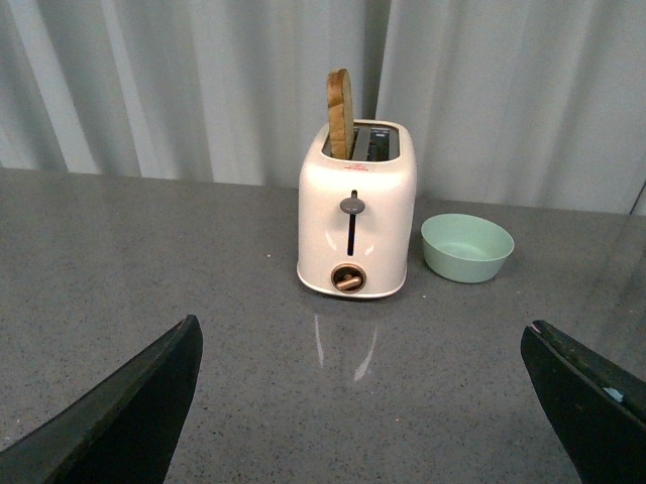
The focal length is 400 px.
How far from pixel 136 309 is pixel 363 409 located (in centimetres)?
28.6

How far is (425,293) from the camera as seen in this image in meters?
0.500

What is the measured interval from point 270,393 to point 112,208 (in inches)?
19.40

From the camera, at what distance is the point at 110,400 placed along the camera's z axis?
0.069 metres

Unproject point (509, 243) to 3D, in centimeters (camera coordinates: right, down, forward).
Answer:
(24.2, -0.6, 52.2)

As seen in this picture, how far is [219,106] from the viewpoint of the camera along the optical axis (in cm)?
68.7

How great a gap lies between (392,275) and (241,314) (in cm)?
17.7

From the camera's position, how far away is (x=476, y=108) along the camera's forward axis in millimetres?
637

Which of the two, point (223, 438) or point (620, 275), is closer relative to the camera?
point (223, 438)

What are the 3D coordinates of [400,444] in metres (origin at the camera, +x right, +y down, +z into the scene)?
(0.064, 0.161, 0.328)

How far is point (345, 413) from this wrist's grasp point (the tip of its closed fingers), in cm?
27.9

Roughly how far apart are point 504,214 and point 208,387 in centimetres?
56.9

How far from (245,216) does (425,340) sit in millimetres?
371

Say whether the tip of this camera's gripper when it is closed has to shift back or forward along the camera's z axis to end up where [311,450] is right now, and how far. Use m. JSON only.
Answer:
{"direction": "forward", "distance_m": 0.221}

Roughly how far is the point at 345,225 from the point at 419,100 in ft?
1.127

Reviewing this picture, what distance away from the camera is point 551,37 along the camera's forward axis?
0.576 m

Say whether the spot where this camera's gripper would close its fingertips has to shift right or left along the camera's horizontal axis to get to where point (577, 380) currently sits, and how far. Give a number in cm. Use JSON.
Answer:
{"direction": "right", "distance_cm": 4.3}

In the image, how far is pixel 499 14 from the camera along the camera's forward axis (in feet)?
1.844

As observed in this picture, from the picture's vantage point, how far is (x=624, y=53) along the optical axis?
0.576 m

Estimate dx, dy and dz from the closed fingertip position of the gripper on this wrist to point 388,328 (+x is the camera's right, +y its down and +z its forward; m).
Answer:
(0.063, 0.068, 0.344)

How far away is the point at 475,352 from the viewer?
1.369 ft

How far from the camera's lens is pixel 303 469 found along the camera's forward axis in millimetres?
309

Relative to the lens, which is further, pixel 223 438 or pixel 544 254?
pixel 544 254

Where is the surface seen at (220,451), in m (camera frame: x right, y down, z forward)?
(-0.082, 0.163, 0.321)

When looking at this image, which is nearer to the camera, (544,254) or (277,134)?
(544,254)

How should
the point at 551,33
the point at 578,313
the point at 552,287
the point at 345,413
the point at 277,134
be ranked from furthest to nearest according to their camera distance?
the point at 277,134
the point at 551,33
the point at 552,287
the point at 578,313
the point at 345,413

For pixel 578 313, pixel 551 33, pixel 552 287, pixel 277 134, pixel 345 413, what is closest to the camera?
pixel 345 413
